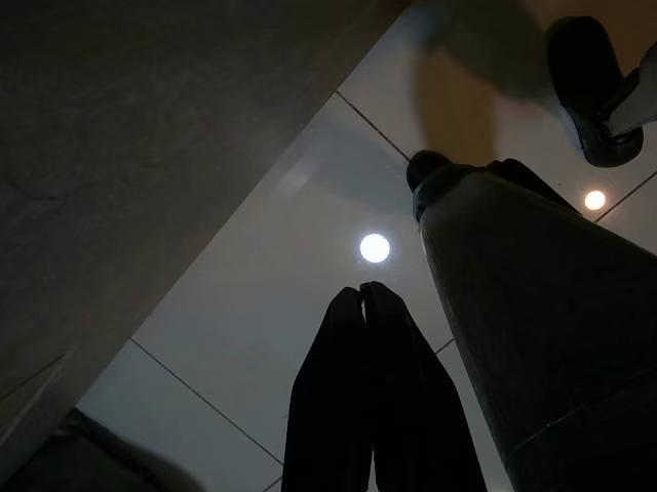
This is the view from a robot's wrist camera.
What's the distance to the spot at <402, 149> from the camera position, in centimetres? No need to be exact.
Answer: 60 centimetres or so.
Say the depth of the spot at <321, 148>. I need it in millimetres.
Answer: The depth is 609 millimetres.
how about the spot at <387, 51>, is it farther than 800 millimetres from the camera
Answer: No.
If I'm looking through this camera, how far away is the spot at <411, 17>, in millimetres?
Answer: Maybe 541 millimetres.
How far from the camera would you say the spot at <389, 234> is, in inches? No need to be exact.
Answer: The depth is 26 inches.
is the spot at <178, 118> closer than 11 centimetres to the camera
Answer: No.
